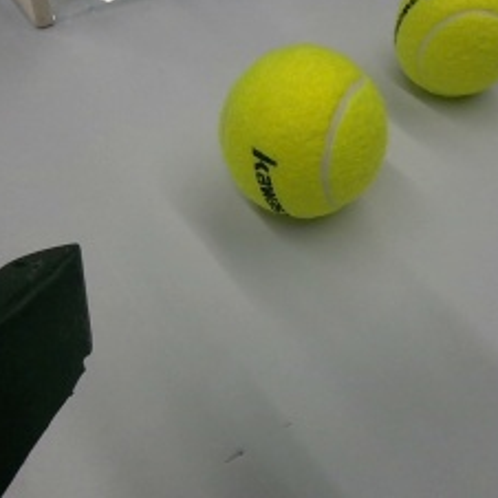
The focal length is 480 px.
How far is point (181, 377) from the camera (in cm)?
16.3
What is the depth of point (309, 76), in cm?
16.3
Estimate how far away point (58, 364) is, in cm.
7.7
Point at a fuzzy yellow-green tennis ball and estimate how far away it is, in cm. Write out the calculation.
Location: (305, 113)
Opposite edges: (242, 192), (361, 73)
Span in pixels = √((361 − 242)² + (192 − 73)²) = 168 px
Real span ≈ 6.1 cm
Distance = focal length × real span / span in pixels = 480 × 6.1 / 168 = 17.4 cm
